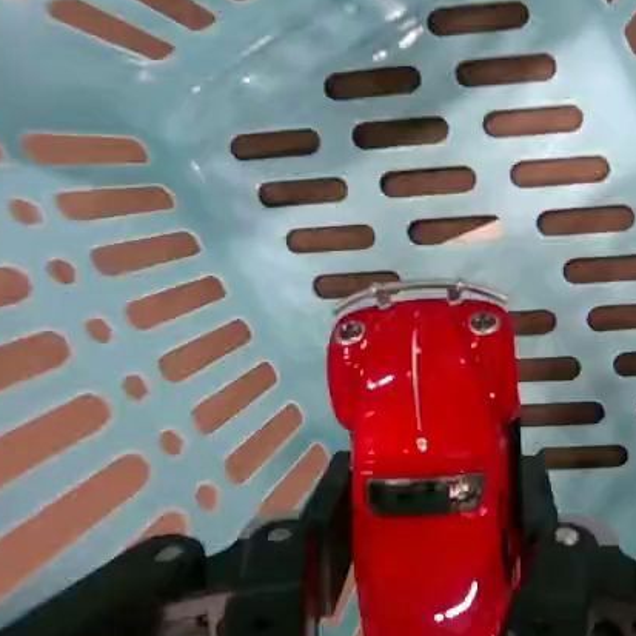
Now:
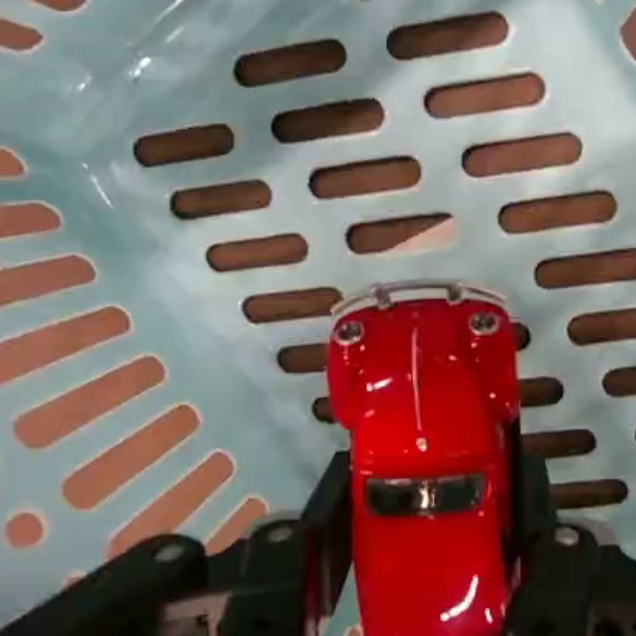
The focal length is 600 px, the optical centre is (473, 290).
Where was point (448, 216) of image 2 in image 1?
[496, 218]
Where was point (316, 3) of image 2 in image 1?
[399, 36]
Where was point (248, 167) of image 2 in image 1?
[329, 166]
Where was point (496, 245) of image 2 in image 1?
[533, 245]
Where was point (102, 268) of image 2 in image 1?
[206, 243]
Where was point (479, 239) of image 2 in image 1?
[519, 239]
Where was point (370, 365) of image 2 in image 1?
moved
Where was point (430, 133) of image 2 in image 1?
[485, 148]
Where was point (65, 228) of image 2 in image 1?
[177, 208]
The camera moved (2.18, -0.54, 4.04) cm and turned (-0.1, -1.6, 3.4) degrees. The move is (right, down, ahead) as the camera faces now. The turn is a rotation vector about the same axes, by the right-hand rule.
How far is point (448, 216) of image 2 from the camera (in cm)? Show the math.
In image 1: (496, 218)
Lens distortion: small
Without the rotation = (496, 218) rotated by (0.1, 1.6, -3.4) degrees = (508, 215)
Parallax in x = 508 - 448 = 60 px
Pixels from centre = 508 - 473 = 35 px
Depth = (focal length · move right - pixels from centre · move ahead) / parallax = (600 · 2.18 - 35 · 4.04) / 60 = (1308 - 141.4) / 60 = 1166.6 / 60 = 19.4 cm
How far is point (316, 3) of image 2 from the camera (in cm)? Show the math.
In image 1: (399, 36)
Lens distortion: small
Without the rotation = (399, 36) rotated by (0.1, 1.6, -3.4) degrees = (401, 40)
Parallax in x = 401 - 316 = 85 px
Pixels from centre = 401 - 473 = -72 px
Depth = (focal length · move right - pixels from centre · move ahead) / parallax = (600 · 2.18 - (-72) · 4.04) / 85 = (1308 - (-290.88)) / 85 = 1598.88 / 85 = 18.8 cm
